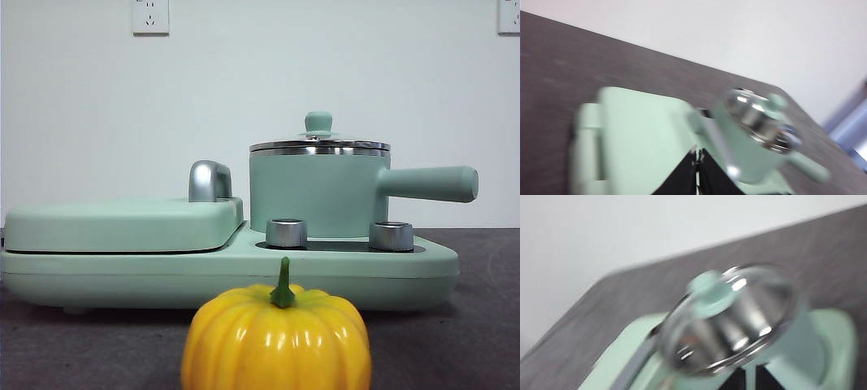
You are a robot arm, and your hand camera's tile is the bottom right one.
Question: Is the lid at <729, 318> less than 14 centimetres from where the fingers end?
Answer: No.

